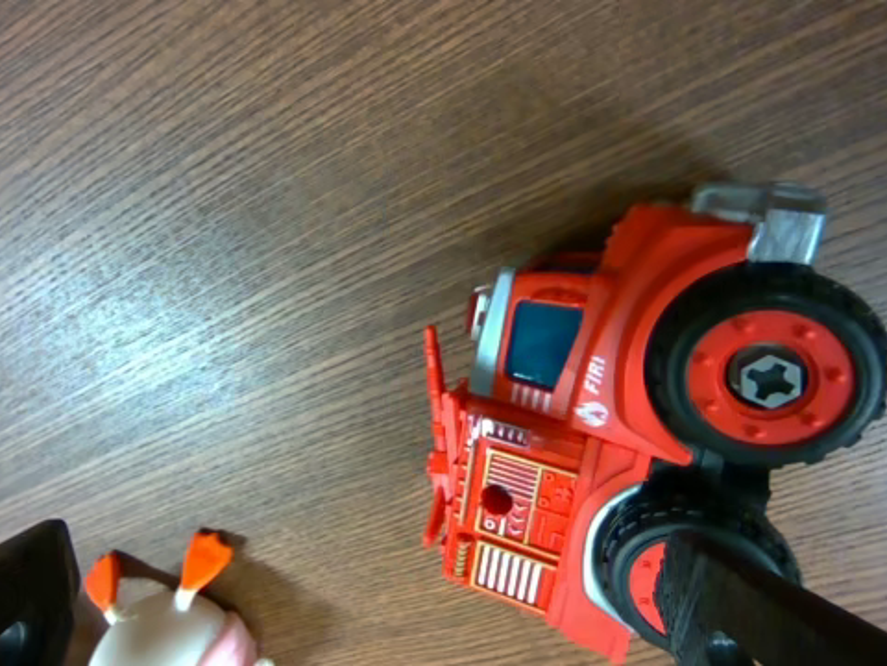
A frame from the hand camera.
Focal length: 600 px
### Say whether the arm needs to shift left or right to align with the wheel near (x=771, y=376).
Right.

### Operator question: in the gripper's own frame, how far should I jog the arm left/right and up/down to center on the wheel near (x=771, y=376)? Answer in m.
Right 0.062 meters / up 0.026 meters.

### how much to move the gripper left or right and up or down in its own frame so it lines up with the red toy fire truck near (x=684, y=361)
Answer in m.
Right 0.051 meters / up 0.025 meters.

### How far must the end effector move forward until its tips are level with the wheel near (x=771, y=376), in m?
0.011 meters.

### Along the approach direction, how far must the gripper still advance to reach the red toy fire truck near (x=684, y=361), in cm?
1.6 centimeters.

